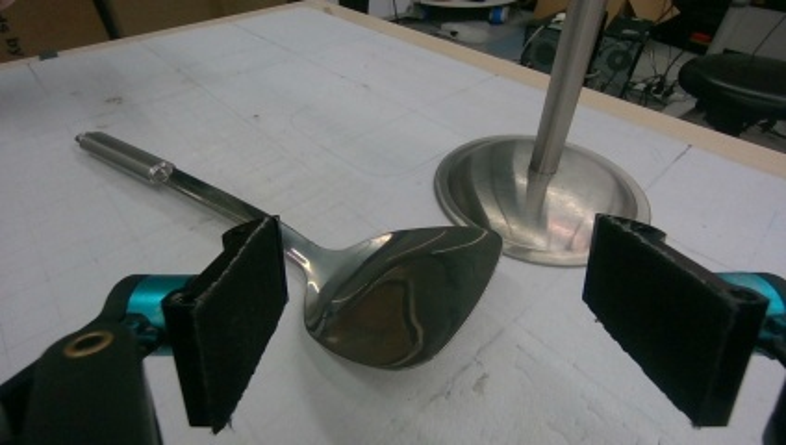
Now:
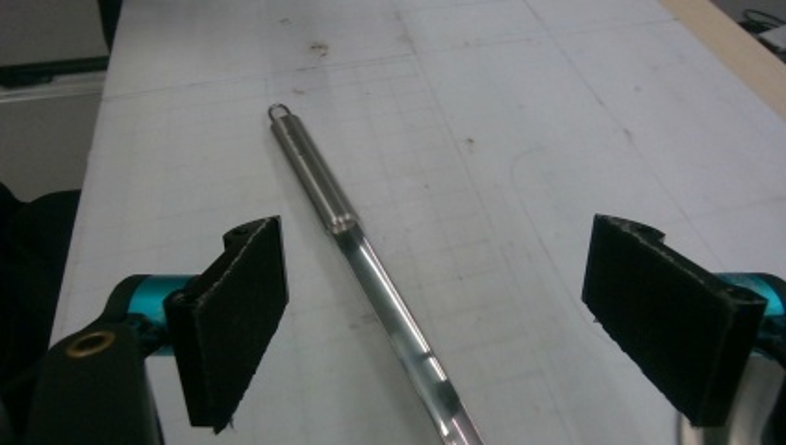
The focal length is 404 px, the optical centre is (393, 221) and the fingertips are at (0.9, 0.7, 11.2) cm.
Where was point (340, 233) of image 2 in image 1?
[162, 177]
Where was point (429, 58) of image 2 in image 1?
[210, 85]
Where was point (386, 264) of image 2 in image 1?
[212, 186]
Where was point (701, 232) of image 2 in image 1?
[424, 115]
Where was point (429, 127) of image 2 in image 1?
[221, 117]
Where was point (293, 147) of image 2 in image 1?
[103, 146]
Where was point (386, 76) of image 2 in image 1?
[178, 101]
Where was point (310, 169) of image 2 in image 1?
[122, 152]
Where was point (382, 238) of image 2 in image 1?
[203, 178]
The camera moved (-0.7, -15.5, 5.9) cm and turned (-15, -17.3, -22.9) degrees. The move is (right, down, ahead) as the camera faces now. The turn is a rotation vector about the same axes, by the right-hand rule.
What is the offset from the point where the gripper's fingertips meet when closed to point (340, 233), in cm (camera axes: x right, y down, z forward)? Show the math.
Match in image 1: (162, 177)
Lens distortion: small
Corrected for the turn = (162, 177) rotated by (15, 17.3, 22.9) degrees = (343, 14)
Parallax in y = 14 − 233 = -219 px
Pixels from centre = 14 − 221 = -207 px
Depth = (focal length × move down − pixels from centre × move ahead) ÷ parallax = (404 × (-15.5) − (-207) × 5.9) ÷ (-219) = (-6262 − (-1221.3)) ÷ (-219) = -5040.7 ÷ (-219) = 23.0 cm
Right of the camera = (x − centre x) × depth ÷ focal length = (340 − 393) × 23.0 ÷ 404 = -3.0 cm
Down from the camera = (y − centre y) × depth ÷ focal length = (233 − 221) × 23.0 ÷ 404 = 0.7 cm
Offset = (right, down, depth) − fingertips = (-3.0, 0.7, 23.0) − (0.9, 0.7, 11.2) = (-3.9, 0.0, 11.8) cm
Is that point where the fingertips would close? no
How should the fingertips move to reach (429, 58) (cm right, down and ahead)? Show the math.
Match in image 1: (210, 85)
Lens distortion: small
Corrected for the turn = (210, 85) rotated by (15, 17.3, 22.9) degrees = (417, -75)
Parallax in y = -75 − 58 = -133 px
Pixels from centre = -75 − 221 = -296 px
Depth = (focal length × move down − pixels from centre × move ahead) ÷ parallax = (404 × (-15.5) − (-296) × 5.9) ÷ (-133) = (-6262 − (-1746.4)) ÷ (-133) = -4515.6 ÷ (-133) = 34.0 cm
Right of the camera = (x − centre x) × depth ÷ focal length = (429 − 393) × 34.0 ÷ 404 = 3.0 cm
Down from the camera = (y − centre y) × depth ÷ focal length = (58 − 221) × 34.0 ÷ 404 = -13.7 cm
Offset = (right, down, depth) − fingertips = (3.0, -13.7, 34.0) − (0.9, 0.7, 11.2) = (2.1, -14.4, 22.8) cm
Is that point where the fingertips would close? no
